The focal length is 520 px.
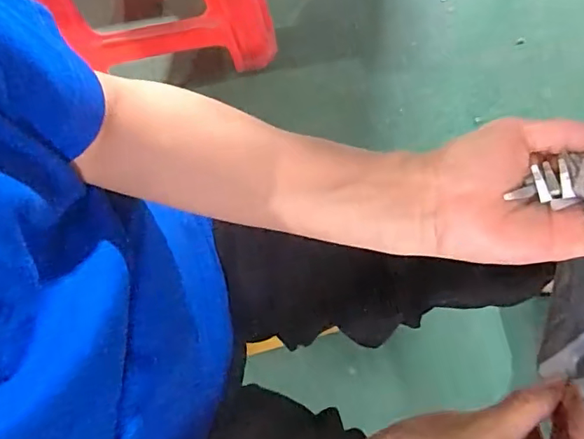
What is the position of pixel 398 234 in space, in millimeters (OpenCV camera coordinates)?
(56, 8, 270)

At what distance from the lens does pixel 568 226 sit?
254 millimetres

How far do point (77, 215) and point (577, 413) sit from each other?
304mm

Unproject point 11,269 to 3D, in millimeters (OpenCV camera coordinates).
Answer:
(-130, 22, 251)

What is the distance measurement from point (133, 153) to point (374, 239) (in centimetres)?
15.2

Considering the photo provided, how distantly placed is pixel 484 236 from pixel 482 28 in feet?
2.983

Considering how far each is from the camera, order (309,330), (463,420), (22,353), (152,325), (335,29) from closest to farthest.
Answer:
(22,353) → (463,420) → (152,325) → (309,330) → (335,29)

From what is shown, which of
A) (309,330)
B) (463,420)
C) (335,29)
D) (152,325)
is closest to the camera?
(463,420)

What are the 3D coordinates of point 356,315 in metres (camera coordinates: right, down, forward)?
(0.062, 0.091, 0.502)

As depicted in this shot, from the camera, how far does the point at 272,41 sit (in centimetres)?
98.0

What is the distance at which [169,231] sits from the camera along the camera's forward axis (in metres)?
0.384

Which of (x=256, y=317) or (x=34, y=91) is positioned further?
(x=256, y=317)

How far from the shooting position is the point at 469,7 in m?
1.028

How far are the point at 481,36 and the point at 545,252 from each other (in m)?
0.886

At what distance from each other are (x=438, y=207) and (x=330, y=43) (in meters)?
0.849

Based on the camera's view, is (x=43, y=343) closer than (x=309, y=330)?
Yes

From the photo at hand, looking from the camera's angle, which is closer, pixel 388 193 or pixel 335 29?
pixel 388 193

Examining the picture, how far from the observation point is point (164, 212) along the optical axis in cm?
38.7

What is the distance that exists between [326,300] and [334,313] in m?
0.015

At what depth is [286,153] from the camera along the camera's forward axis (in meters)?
0.288

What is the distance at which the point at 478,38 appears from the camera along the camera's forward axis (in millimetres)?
1005

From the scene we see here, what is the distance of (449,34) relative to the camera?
1.013m

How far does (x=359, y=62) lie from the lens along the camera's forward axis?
1012 millimetres
